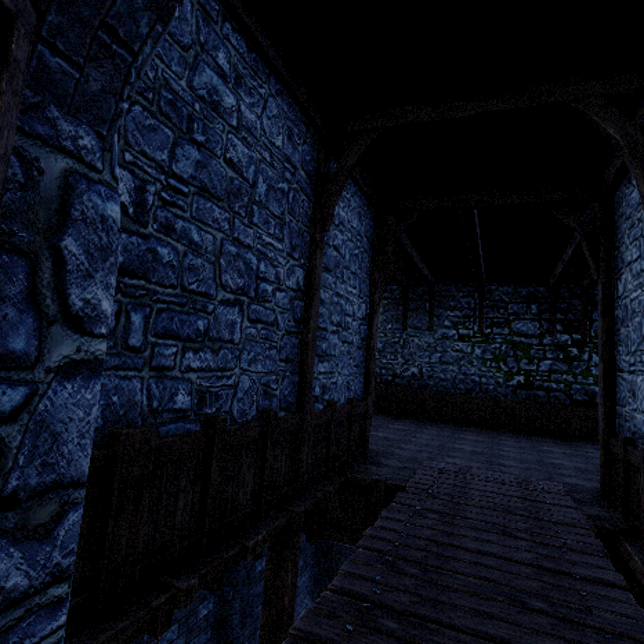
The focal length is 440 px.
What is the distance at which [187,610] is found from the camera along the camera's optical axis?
5600 millimetres

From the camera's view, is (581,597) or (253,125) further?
(253,125)

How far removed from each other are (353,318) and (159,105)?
5.23 meters

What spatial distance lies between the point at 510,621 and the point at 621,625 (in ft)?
2.44

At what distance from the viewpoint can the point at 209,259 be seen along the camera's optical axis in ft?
12.4

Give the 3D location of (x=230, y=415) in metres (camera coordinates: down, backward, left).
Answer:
(0.88, -4.23, 0.89)

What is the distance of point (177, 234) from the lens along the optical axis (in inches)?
133

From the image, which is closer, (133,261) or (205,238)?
(133,261)

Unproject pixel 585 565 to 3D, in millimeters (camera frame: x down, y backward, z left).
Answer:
(2028, -4016, -2185)

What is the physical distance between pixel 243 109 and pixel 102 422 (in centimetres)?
312

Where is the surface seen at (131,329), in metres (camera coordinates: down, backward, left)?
(0.05, -2.98, 1.33)

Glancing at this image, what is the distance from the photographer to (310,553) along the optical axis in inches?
372

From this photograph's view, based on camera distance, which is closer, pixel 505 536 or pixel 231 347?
pixel 231 347

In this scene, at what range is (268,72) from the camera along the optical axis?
15.1 ft

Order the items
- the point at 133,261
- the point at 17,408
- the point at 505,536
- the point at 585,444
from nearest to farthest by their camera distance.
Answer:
1. the point at 17,408
2. the point at 133,261
3. the point at 505,536
4. the point at 585,444

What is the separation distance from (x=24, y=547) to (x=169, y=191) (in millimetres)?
2534

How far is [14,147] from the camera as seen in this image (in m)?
1.28

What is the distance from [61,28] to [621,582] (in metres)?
4.99

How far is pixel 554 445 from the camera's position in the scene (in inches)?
505

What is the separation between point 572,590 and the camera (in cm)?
351

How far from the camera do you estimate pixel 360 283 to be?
26.6 feet

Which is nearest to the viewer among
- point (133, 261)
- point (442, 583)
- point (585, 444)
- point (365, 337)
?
point (133, 261)

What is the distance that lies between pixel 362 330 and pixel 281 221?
3.81 meters
